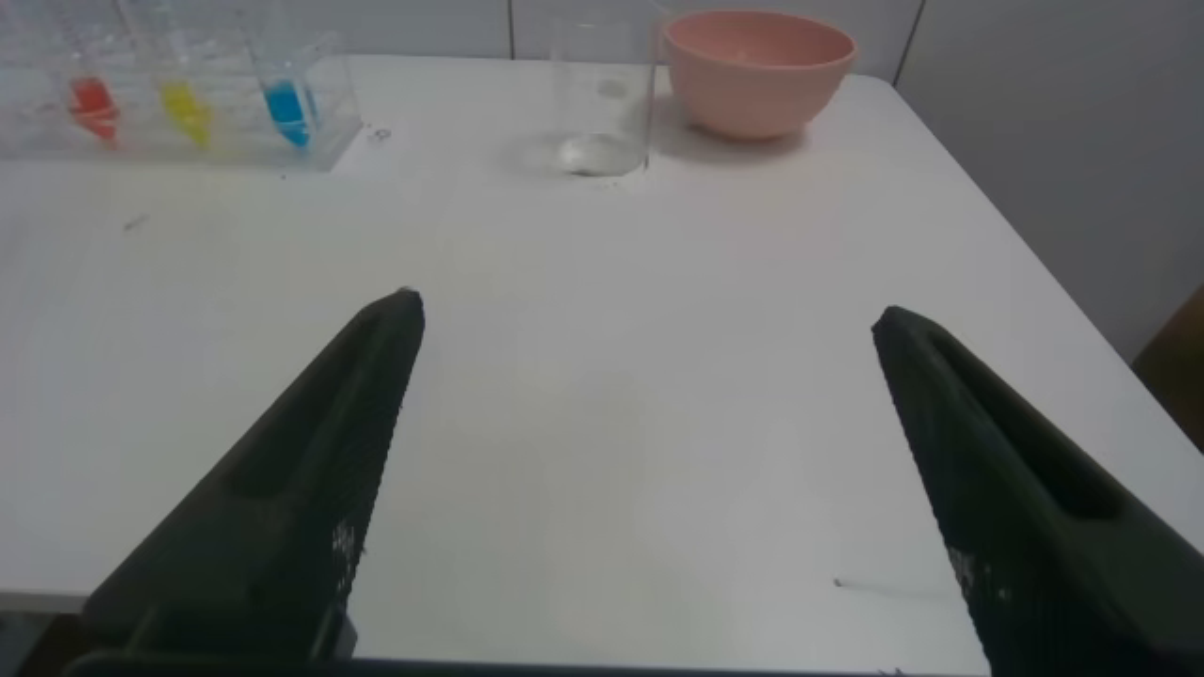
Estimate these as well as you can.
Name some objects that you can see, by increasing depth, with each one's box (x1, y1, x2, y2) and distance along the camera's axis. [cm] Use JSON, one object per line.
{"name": "clear glass cup", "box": [551, 0, 658, 177], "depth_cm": 41.0}
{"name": "clear test tube", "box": [243, 0, 320, 149], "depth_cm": 41.6}
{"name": "pink bowl", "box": [664, 9, 856, 139], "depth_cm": 42.7}
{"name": "clear test tube", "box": [40, 0, 120, 145], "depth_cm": 46.2}

